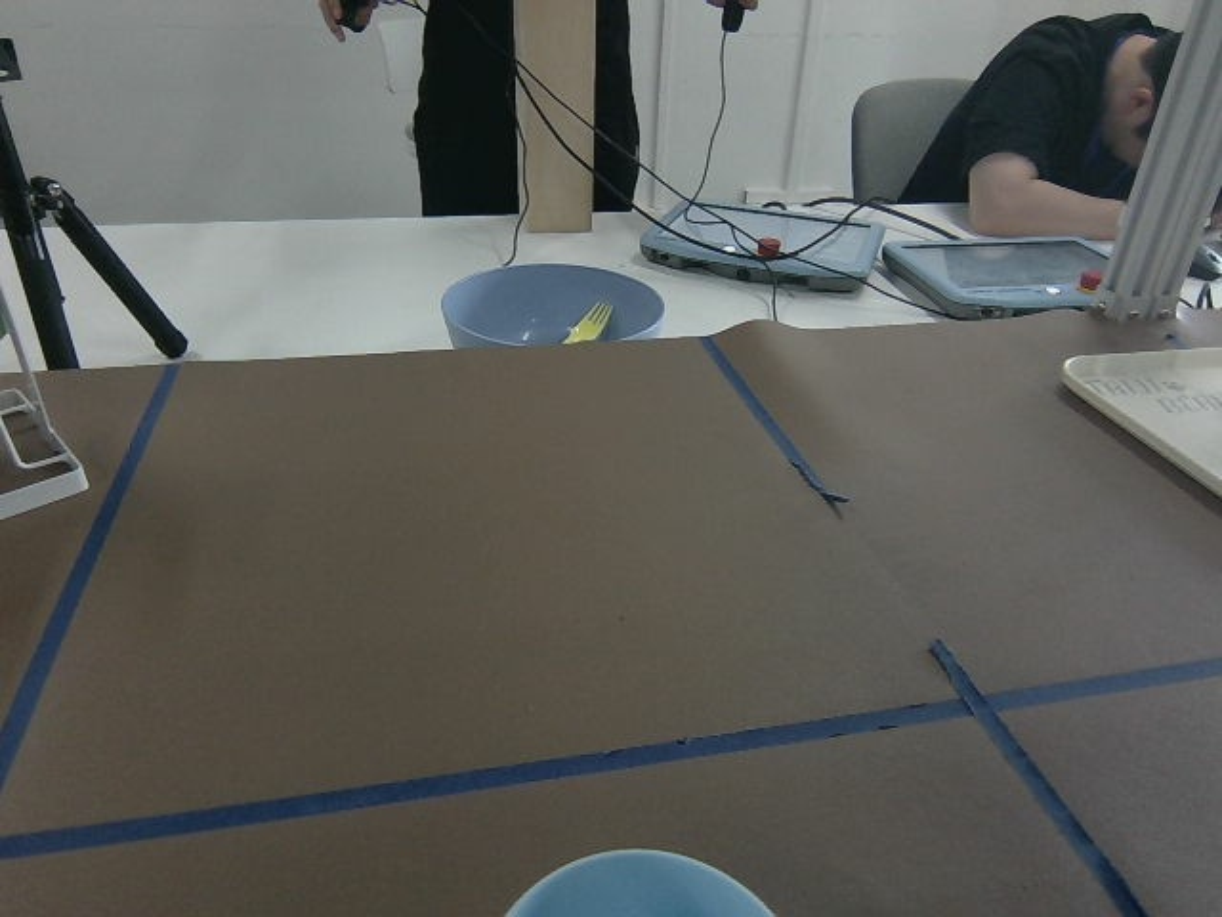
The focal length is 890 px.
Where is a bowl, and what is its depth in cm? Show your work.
Pixel: (524, 304)
Edge pixels: (441, 307), (661, 301)
Apparent size = √((661 - 441)² + (307 - 301)²) = 220 px
Physical size ≈ 19.5 cm
Depth = focal length × physical size / apparent size = 890 × 19.5 / 220 = 78.9 cm
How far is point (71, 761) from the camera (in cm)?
34.6
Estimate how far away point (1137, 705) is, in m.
0.39
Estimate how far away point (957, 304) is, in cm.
102.5
